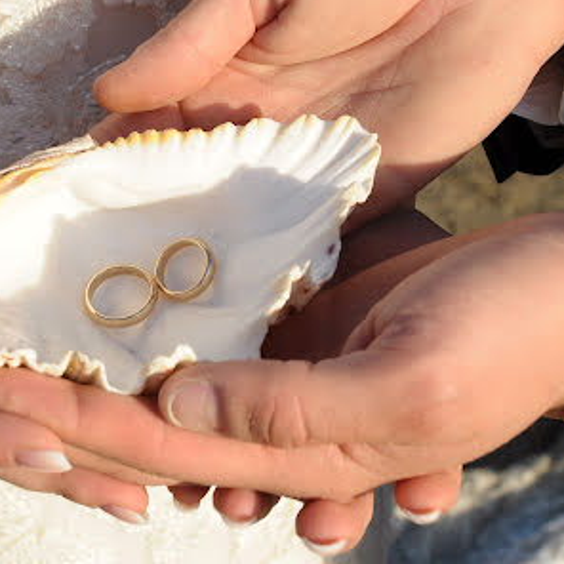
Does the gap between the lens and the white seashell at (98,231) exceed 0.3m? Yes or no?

Yes.

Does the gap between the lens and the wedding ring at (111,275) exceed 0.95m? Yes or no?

No.

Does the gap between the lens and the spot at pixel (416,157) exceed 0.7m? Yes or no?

No.

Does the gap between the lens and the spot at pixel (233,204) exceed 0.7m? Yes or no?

No.

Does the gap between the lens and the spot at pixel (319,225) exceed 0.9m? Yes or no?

No.

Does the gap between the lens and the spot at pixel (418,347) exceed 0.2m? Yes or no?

Yes.

